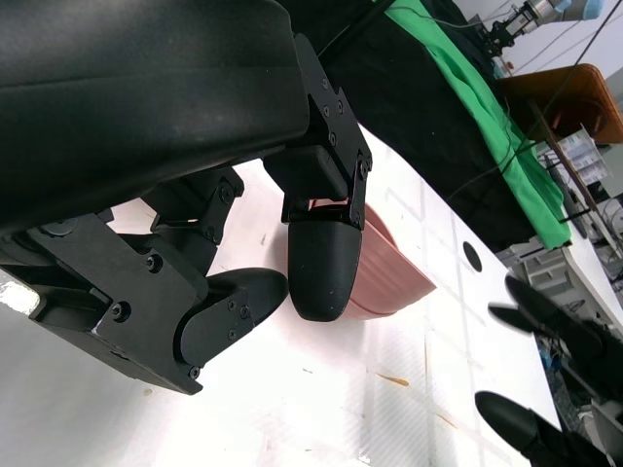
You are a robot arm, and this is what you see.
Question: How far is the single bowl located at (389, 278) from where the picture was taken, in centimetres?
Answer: About 26.2cm.

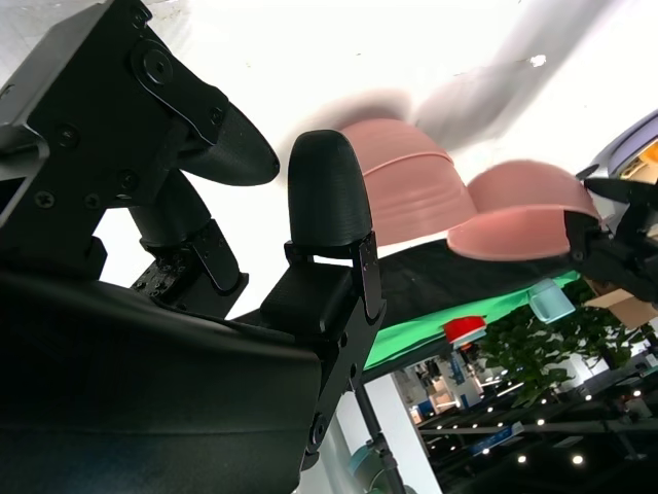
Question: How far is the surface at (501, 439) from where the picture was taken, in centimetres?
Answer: About 467.3cm.

